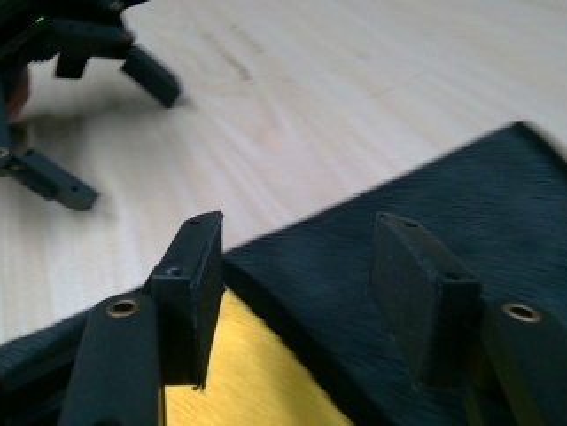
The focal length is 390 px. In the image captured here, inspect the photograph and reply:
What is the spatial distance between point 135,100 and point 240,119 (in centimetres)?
8.7

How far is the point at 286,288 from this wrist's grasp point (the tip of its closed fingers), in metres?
0.055

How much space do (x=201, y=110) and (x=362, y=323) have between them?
178 mm

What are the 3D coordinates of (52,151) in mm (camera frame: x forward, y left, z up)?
(247, 154, 41)

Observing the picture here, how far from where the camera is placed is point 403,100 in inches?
9.69

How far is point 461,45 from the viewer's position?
0.279 meters

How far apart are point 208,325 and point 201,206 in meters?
0.133

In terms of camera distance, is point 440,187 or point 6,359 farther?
point 440,187

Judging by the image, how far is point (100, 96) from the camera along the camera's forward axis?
0.928 feet

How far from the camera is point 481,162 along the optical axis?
0.616 feet

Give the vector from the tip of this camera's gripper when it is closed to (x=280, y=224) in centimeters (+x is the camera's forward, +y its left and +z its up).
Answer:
(8.1, 0.3, 0.1)

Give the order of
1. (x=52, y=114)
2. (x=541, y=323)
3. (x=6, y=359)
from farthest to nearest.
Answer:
(x=52, y=114) → (x=6, y=359) → (x=541, y=323)

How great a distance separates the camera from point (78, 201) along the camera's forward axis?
0.195 m

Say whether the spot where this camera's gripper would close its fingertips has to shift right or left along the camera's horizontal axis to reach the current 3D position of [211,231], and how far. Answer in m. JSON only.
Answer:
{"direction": "left", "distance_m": 0.019}

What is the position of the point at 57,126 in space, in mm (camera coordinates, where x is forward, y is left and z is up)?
(263, 161, 61)

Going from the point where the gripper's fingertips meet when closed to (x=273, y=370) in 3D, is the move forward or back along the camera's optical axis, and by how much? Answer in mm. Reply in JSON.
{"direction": "forward", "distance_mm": 31}

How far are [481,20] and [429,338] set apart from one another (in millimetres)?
306

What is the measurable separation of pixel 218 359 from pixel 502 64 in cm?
25.5

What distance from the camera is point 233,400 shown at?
0.451 feet

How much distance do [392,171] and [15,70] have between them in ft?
0.688

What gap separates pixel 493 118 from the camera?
229mm

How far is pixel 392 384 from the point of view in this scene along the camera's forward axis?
13.7 centimetres

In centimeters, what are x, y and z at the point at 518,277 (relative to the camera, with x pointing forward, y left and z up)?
(15.9, -9.3, -2.6)

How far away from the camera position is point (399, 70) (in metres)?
0.266

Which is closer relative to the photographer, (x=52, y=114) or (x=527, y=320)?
(x=527, y=320)

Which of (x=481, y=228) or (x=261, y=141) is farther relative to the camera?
(x=261, y=141)

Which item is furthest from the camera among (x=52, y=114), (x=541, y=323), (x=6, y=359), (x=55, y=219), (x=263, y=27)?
(x=263, y=27)
